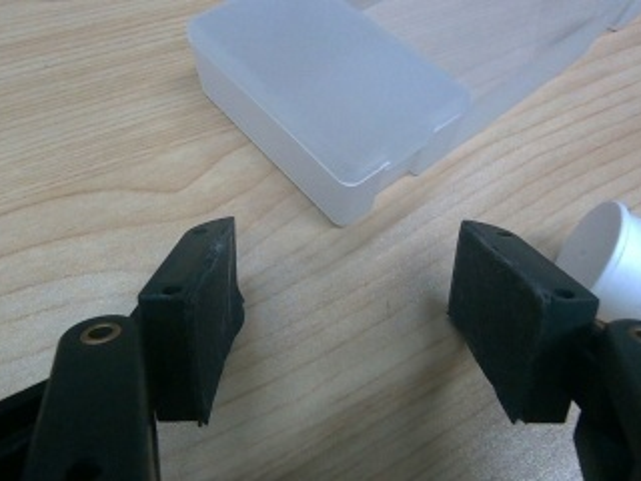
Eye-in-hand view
The z-distance from the camera to the surface at x=365, y=437 is 9.4 centimeters.
The distance from the camera to the surface at x=19, y=111 exceeds that to the surface at x=355, y=273 by 2.3 centimeters.
The depth of the surface at x=89, y=239 is 11.5 centimeters.
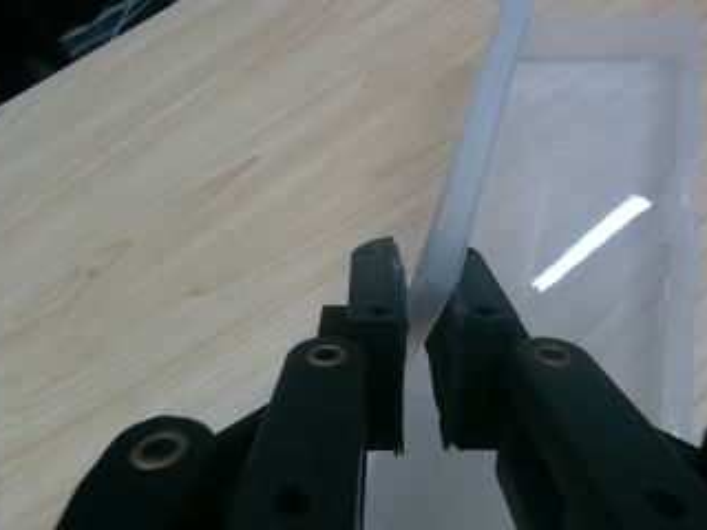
The z-distance from the camera to the surface at x=36, y=164 is 28.0 centimeters.
The depth of the surface at x=476, y=438 is 8.0 centimeters.
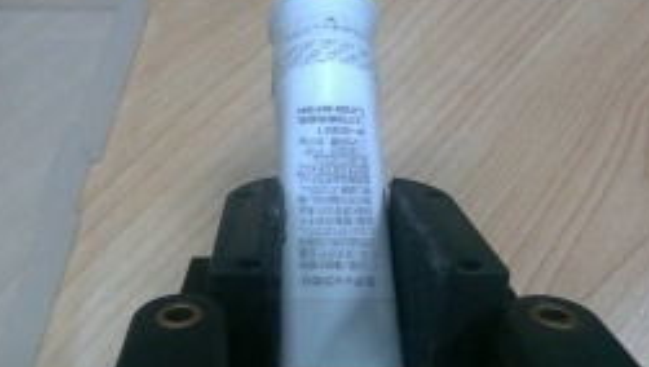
The z-distance from the camera to the surface at x=402, y=9 is 21.5 centimeters.
The depth of the surface at x=298, y=275 is 9.4 centimeters.
